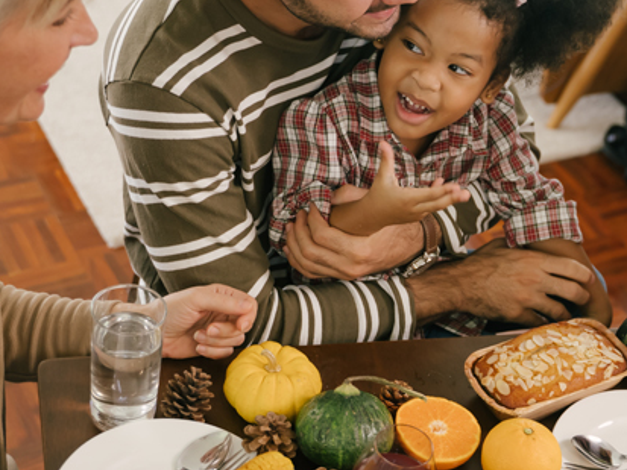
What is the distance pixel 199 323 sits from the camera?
1514mm

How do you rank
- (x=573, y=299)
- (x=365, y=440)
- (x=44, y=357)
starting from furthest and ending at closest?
(x=573, y=299)
(x=44, y=357)
(x=365, y=440)

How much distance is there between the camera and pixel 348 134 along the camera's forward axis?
1788 millimetres

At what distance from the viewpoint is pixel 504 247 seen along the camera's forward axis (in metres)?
2.00

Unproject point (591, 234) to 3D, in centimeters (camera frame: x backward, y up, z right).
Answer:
(-355, 0, 110)

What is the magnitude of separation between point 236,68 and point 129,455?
72cm

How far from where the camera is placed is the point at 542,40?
1861 millimetres

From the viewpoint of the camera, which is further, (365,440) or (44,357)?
(44,357)

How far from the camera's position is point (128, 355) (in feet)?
4.30

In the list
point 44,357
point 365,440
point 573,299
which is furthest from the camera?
point 573,299

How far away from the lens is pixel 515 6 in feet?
5.73

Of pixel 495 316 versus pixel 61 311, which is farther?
pixel 495 316

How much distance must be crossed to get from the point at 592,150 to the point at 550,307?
2.28 meters

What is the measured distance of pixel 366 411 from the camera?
126 centimetres

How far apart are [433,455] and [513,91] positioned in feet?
3.52

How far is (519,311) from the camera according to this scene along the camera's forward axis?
1.89 m

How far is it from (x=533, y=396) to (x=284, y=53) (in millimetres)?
772

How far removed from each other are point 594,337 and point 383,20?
0.67 meters

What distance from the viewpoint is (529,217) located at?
1.98m

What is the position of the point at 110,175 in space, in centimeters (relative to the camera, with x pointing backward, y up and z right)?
(-350, 22, -77)

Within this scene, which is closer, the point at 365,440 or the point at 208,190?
the point at 365,440

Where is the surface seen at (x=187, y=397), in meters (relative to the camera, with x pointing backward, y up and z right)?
(-1.37, -0.25, -0.19)

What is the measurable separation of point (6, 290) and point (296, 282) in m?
0.58
